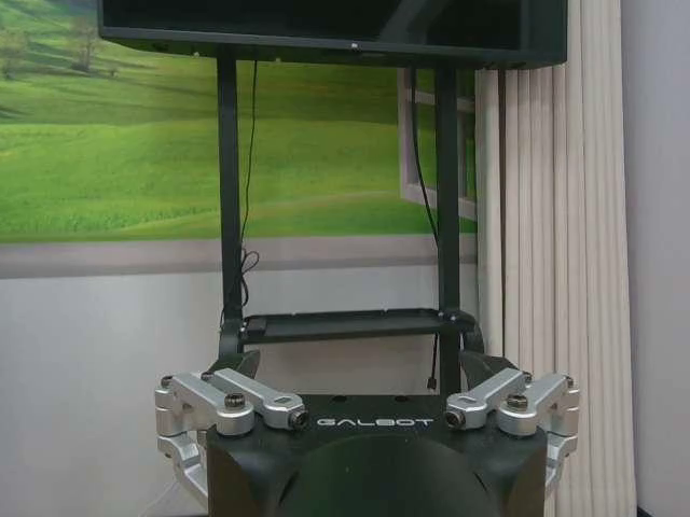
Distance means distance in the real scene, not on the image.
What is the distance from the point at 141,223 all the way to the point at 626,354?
126.3 centimetres

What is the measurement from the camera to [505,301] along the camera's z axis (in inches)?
40.37

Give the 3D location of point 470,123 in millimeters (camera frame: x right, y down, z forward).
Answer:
(355, -374, 1131)

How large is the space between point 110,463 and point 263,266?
63.5 centimetres

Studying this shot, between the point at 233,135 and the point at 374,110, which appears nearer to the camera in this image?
the point at 233,135

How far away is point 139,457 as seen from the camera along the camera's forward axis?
1.07 m

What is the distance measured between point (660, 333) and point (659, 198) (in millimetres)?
323

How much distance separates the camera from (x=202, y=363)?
1.08 meters

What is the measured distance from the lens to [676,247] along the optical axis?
3.135ft

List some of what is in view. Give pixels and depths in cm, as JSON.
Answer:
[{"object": "black TV stand", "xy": [335, 324], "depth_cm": 88.0}]

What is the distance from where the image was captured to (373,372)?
3.728 ft

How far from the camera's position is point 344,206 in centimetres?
110.7

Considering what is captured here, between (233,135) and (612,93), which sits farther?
(612,93)

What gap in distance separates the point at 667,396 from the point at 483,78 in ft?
2.91

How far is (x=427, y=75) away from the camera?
1117 millimetres

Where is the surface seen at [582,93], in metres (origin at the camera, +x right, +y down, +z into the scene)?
(0.597, -0.414, 1.021)

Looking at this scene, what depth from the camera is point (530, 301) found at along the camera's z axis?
3.343 ft
